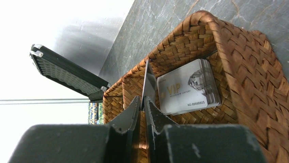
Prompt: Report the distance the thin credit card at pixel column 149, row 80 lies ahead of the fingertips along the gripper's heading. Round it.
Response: Something like 2 cm.

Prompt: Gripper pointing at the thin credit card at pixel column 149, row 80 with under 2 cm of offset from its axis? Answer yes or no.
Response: Yes.

